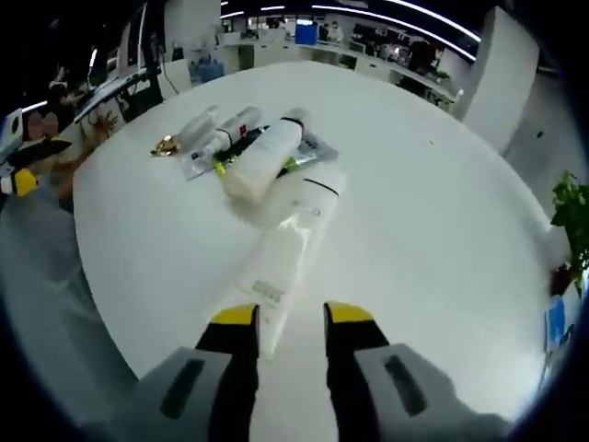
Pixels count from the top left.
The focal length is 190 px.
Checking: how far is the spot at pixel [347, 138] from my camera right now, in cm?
28.9
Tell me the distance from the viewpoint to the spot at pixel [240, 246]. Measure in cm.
17.3
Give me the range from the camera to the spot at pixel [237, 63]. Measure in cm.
262.8
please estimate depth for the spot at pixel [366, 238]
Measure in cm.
18.4
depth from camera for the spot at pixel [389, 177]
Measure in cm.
24.0
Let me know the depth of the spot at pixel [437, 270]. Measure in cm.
16.3
